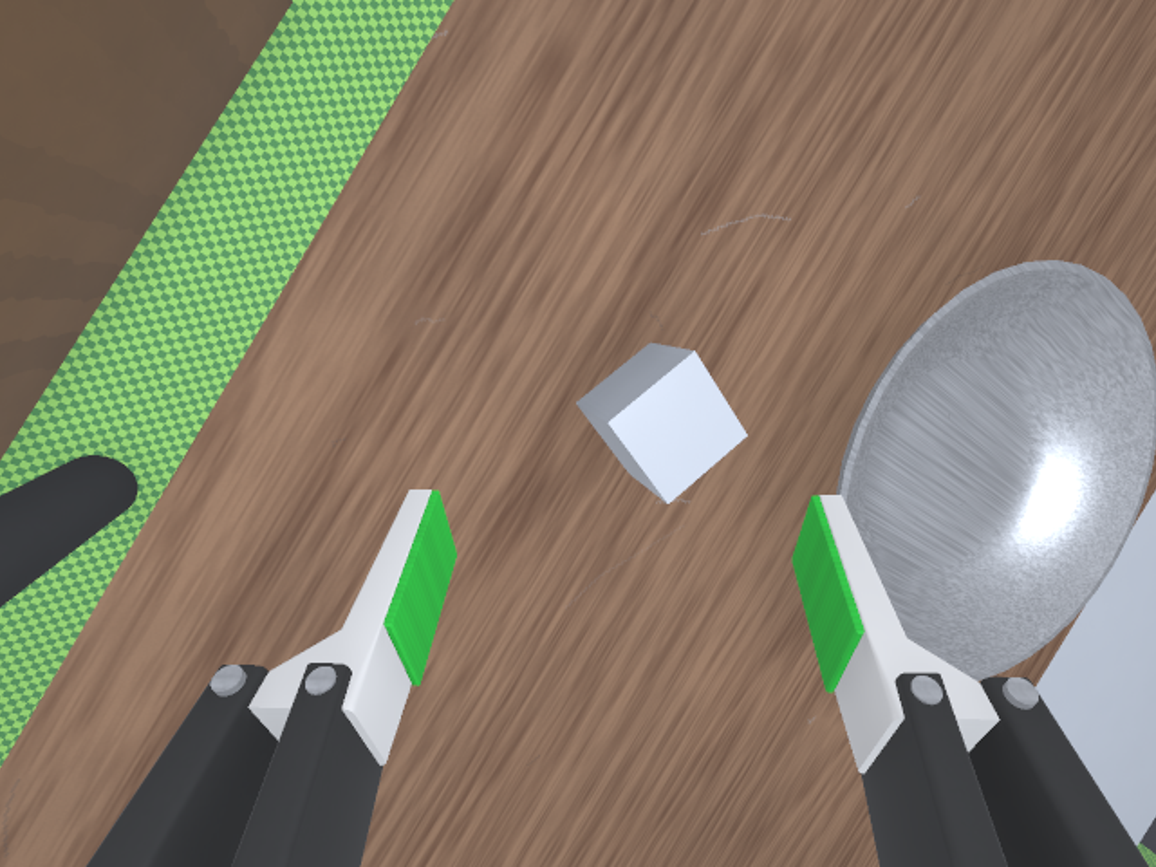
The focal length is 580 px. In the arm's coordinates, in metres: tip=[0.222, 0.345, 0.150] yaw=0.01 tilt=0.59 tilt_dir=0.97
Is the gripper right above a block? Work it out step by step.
Block: pixel (663, 418)
Spot straight below the gripper: (562, 461)
Error right in the picture ≈ 0.021 m
Error up in the picture ≈ 0.020 m
Picture right, in the arm's axes = (cos(yaw), sin(yaw)) = (cos(0.01), sin(0.01)) = (1.000, 0.010)
Picture up, in the arm's axes = (-sin(yaw), cos(yaw)) = (-0.010, 1.000)
Move = error right * picture right + error up * picture up = 0.021 * (1.000, 0.010) + 0.020 * (-0.010, 1.000) = (0.021, 0.020) m
New position = tip + move = (0.222, 0.345) + (0.021, 0.020) = (0.243, 0.365) m
Distance to move = sqrt(0.021^2 + 0.020^2) = 0.029 m
Lined up (within 0.02 m)? 0.029 >= 0.02, so no
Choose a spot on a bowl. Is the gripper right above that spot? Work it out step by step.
Bowl: pixel (1005, 461)
Spot straight below the gripper: (562, 461)
Error right in the picture ≈ 0.201 m
Error up in the picture ≈ -0.017 m
Picture right, in the arm's axes = (cos(yaw), sin(yaw)) = (cos(0.01), sin(0.01)) = (1.000, 0.010)
Picture up, in the arm's axes = (-sin(yaw), cos(yaw)) = (-0.010, 1.000)
Move = error right * picture right + error up * picture up = 0.201 * (1.000, 0.010) + (-0.017) * (-0.010, 1.000) = (0.201, -0.015) m
New position = tip + move = (0.222, 0.345) + (0.201, -0.015) = (0.423, 0.330) m
Distance to move = sqrt(0.201^2 + (-0.015)^2) = 0.202 m
Lined up (within 0.02 m)? 0.202 >= 0.02, so no
